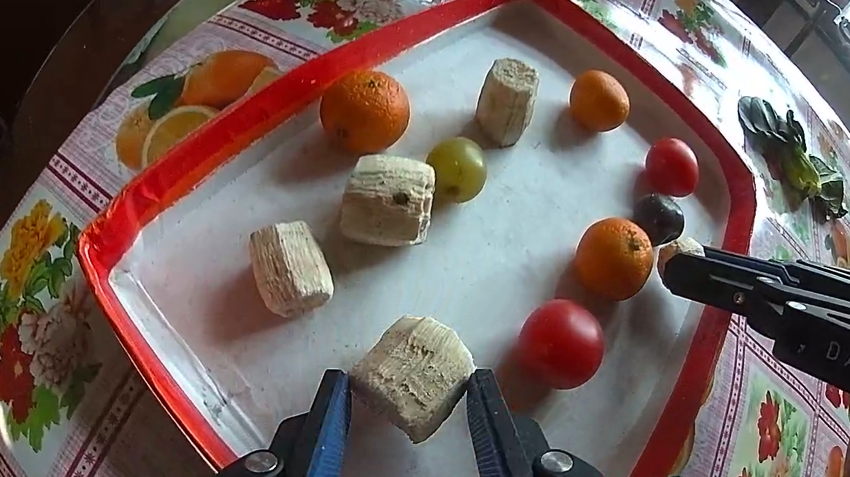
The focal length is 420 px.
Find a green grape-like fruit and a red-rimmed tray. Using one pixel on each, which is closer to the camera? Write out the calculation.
Green grape-like fruit: at (458, 169), depth: about 15.7 cm
Red-rimmed tray: at (105, 241), depth: about 11.7 cm
Depths: 11.7 < 15.7
Closer: red-rimmed tray
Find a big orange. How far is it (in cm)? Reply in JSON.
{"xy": [365, 111], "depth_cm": 15.2}
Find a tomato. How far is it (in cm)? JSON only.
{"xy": [561, 344], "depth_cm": 13.4}
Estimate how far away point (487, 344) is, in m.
0.155
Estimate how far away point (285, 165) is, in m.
0.164
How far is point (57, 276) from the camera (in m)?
0.129
